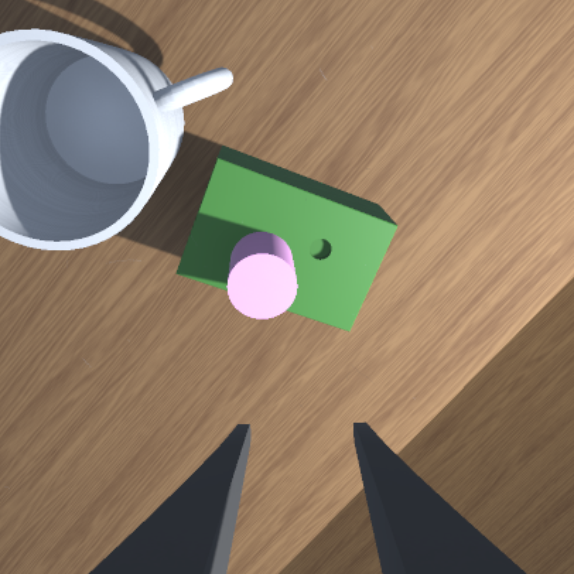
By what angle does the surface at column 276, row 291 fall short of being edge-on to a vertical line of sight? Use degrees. 90
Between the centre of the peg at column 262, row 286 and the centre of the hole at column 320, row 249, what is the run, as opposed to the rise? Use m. 0.03
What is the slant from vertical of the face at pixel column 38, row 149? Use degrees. 2
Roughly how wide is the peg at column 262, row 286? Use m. 0.03
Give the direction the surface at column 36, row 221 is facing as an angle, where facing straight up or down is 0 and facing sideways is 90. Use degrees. 89
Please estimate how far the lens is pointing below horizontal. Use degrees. 68
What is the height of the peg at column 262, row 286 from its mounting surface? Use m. 0.04
